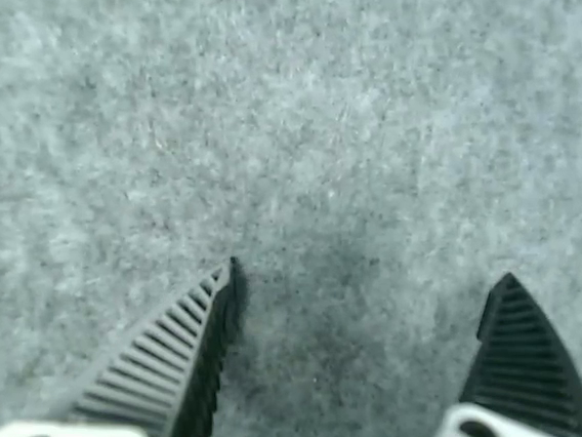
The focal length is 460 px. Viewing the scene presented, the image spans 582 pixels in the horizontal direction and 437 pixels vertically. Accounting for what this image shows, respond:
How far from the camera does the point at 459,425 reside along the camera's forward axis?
0.080 metres

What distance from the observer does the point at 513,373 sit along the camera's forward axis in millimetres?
98

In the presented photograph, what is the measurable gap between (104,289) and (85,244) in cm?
1.3

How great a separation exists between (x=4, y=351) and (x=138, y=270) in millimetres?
40

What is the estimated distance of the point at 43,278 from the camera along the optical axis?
12.1cm

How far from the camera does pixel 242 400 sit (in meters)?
0.133

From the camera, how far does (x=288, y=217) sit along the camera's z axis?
12.8 cm

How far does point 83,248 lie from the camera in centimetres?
12.3

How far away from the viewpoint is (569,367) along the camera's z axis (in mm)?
98

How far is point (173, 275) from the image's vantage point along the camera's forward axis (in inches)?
4.99

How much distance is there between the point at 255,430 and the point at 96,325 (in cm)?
5.3

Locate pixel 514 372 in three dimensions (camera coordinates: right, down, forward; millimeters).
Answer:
(46, 32, 98)

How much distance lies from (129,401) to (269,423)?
0.162ft

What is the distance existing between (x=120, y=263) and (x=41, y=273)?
20 millimetres

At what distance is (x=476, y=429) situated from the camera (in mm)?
81

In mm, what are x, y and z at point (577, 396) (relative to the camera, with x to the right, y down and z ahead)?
(54, 34, 91)

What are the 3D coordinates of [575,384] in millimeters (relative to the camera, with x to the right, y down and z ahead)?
(55, 32, 94)
